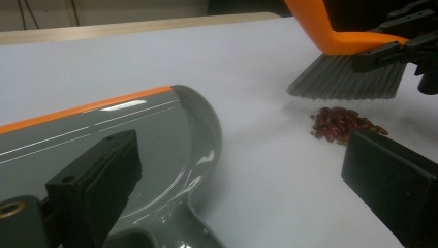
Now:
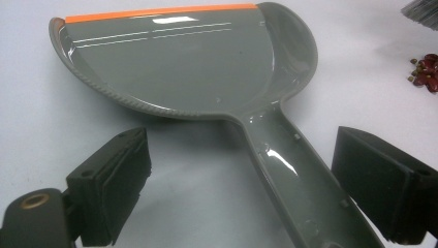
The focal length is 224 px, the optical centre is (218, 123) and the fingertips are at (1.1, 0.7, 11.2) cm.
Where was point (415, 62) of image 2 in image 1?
[314, 117]
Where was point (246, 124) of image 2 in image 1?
[155, 231]
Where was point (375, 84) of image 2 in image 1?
[285, 143]
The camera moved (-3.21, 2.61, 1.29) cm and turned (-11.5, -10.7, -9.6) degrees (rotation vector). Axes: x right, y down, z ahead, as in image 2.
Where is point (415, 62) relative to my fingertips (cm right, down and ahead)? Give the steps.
In image 1: (314, 117)
Lens distortion: small
With the camera's turn undone = (314, 117) rotated by (11.5, 10.7, 9.6) degrees = (375, 90)
Disparity in x = 375 - 415 = -40 px
Pixels from centre = 375 - 218 = 157 px
Depth = (focal length * move right - pixels from centre * move ahead) / disparity = (224 * (-3.21) - 157 * 1.29) / (-40) = (-719.04 - 202.53) / (-40) = -921.57 / (-40) = 23.0 cm
Right of the camera ≈ 20.5 cm
Down from the camera ≈ -6.4 cm
Offset = (right, down, depth) - fingertips = (20.5, -6.4, 23.0) - (1.1, 0.7, 11.2) = (19.4, -7.1, 11.8) cm
Is that point where the fingertips would close? no
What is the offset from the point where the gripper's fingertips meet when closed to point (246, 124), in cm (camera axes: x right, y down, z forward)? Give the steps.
In image 1: (155, 231)
Lens distortion: small
With the camera's turn undone = (155, 231) rotated by (11.5, 10.7, 9.6) degrees = (189, 170)
Disparity in x = 189 - 246 = -57 px
Pixels from centre = 189 - 218 = -29 px
Depth = (focal length * move right - pixels from centre * move ahead) / disparity = (224 * (-3.21) - (-29) * 1.29) / (-57) = (-719.04 - (-37.41)) / (-57) = -681.63 / (-57) = 12.0 cm
Right of the camera = (x - centre x) * depth / focal length = (246 - 218) * 12.0 / 224 = 1.5 cm
Down from the camera = (y - centre y) * depth / focal length = (124 - 123) * 12.0 / 224 = 0.1 cm
Offset = (right, down, depth) - fingertips = (1.5, 0.1, 12.0) - (1.1, 0.7, 11.2) = (0.4, -0.6, 0.8) cm
Is that point where the fingertips would close? maybe
